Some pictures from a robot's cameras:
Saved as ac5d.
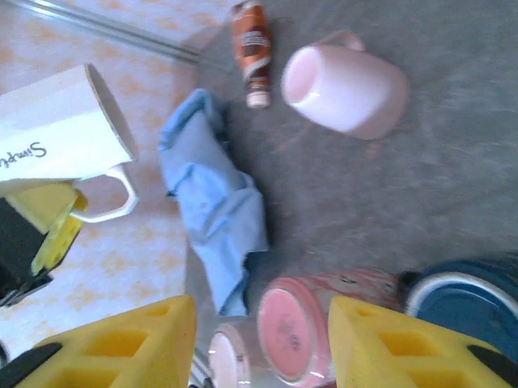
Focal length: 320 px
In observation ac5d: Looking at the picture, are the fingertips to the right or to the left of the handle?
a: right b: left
a

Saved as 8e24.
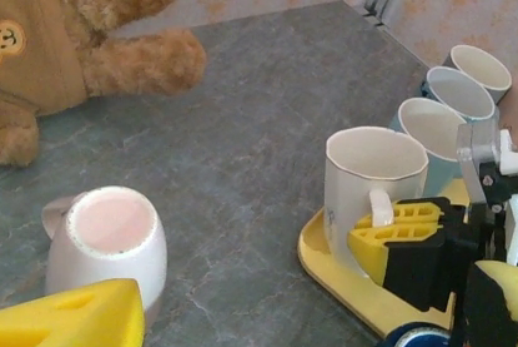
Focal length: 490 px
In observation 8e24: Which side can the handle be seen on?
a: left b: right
b

